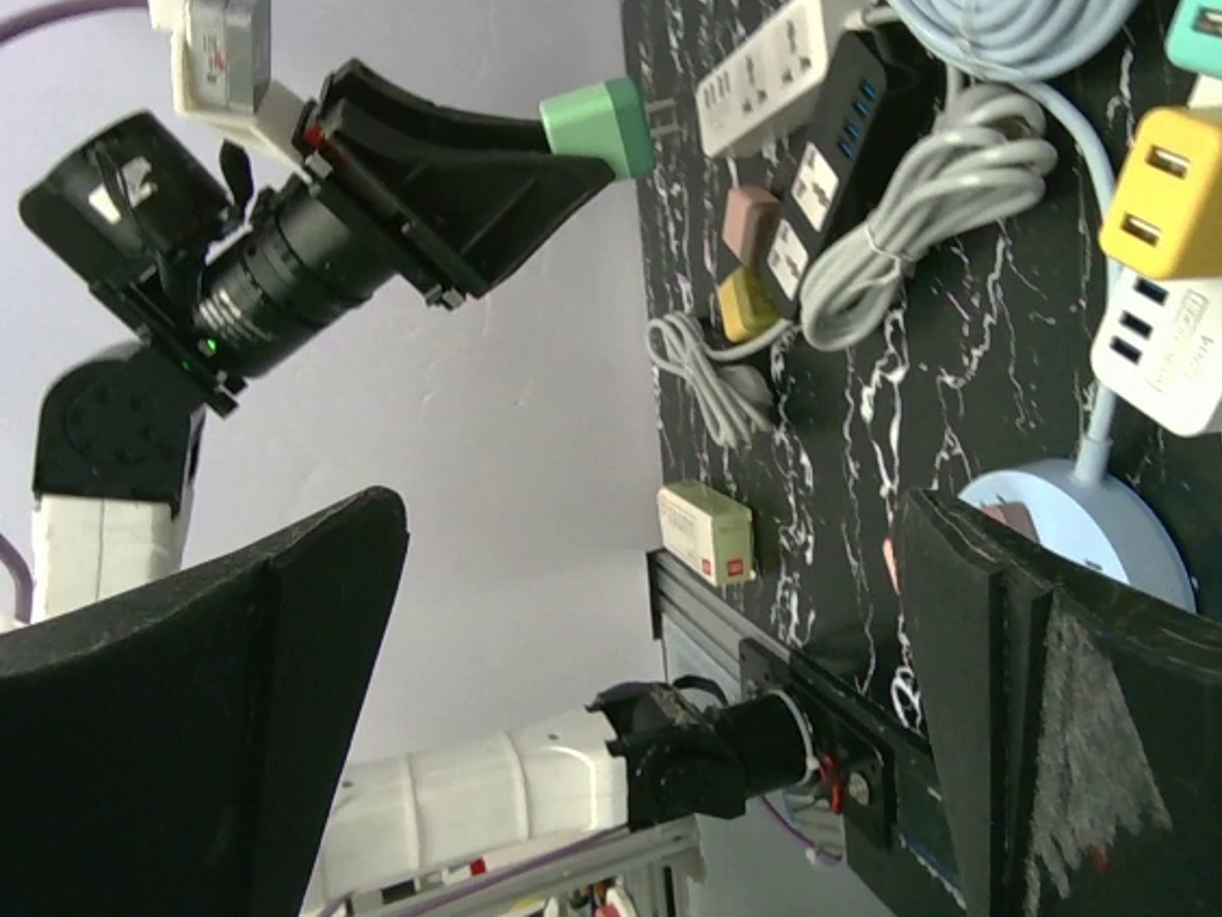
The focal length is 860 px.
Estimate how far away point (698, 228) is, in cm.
66.5
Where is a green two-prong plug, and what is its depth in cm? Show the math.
Pixel: (599, 120)
Edges: (551, 148), (645, 123)
Apparent span = sqrt((645 - 551)**2 + (148 - 123)**2) = 97 px
True span ~ 4.4 cm
Depth = focal length * true span / apparent span = 860 * 4.4 / 97 = 39.0 cm
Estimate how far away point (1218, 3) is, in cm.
19.2
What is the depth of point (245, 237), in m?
0.382
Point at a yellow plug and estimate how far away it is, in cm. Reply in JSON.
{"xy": [1220, 181], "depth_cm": 20.1}
